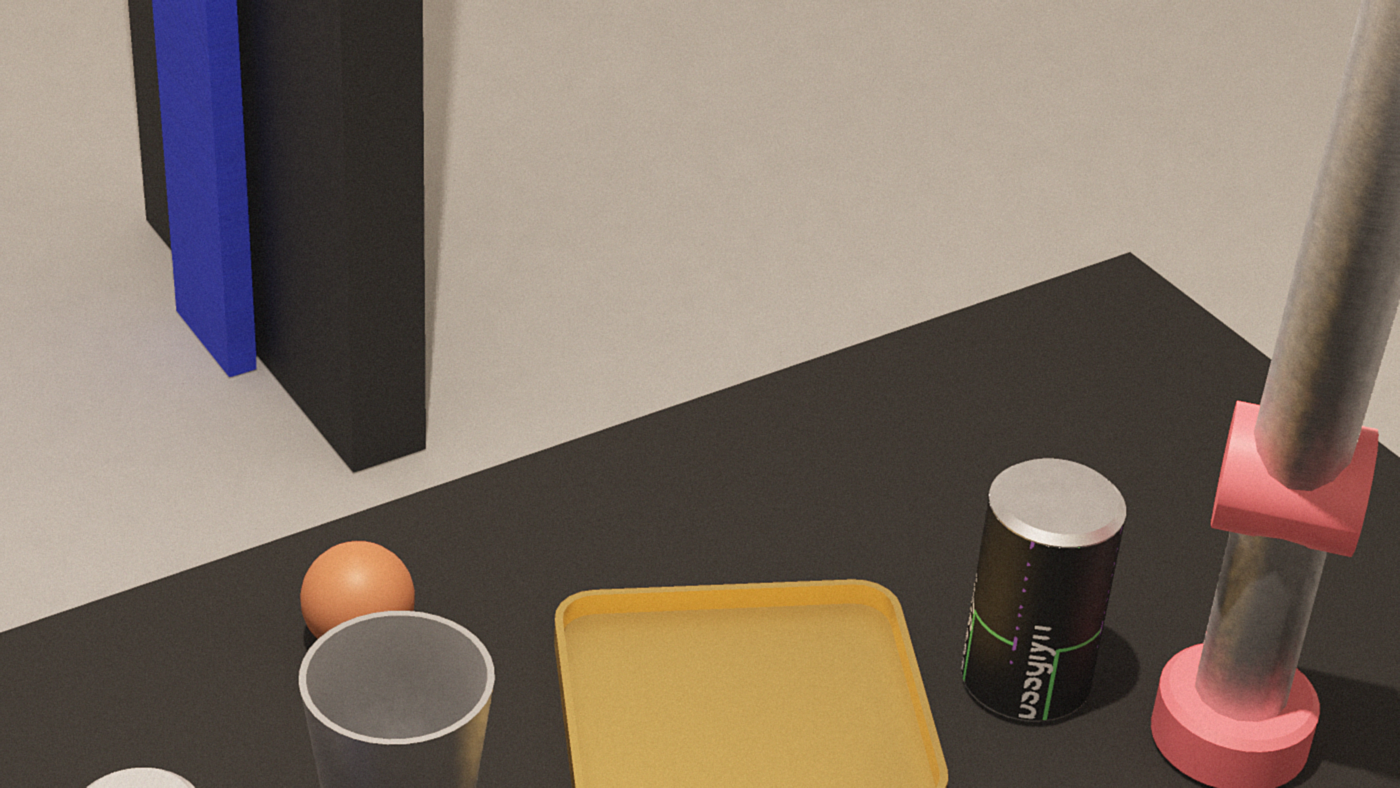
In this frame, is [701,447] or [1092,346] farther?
[1092,346]

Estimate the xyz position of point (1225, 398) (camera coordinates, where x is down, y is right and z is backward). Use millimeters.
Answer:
(3, 309, -1522)

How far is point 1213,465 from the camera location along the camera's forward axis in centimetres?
147.0

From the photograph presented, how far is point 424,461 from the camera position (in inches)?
112.14

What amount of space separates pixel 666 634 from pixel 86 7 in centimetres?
253.3

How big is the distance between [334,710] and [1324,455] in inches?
17.97

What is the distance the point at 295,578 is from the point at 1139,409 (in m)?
0.502

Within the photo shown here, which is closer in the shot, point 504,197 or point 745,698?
point 745,698

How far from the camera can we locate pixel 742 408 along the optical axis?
4.879 ft

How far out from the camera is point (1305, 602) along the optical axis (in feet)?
3.971

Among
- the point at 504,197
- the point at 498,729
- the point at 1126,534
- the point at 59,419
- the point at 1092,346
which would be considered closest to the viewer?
the point at 498,729

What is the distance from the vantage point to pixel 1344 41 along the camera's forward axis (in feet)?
12.317

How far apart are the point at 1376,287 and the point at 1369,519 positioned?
40.8cm

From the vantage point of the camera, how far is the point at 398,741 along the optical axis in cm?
109.9

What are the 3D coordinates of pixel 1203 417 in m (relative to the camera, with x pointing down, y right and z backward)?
(0.014, 0.293, -1.506)

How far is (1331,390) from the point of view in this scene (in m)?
1.107

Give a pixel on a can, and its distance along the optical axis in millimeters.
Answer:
(1042, 589), 1235 millimeters

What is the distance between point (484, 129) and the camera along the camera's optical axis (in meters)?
3.418
